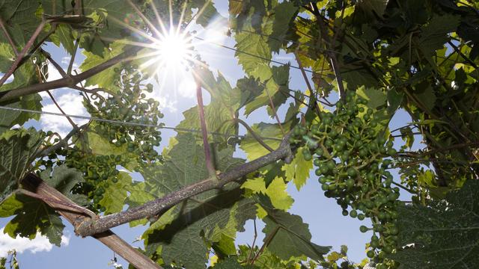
The physical width of the green grape at <356, 167> comes out to 84 mm.
The young grape bunch at <116, 135> lies at roughly 784 mm from the camera.
The grape stem at <183, 193> is roughly 11 mm across.
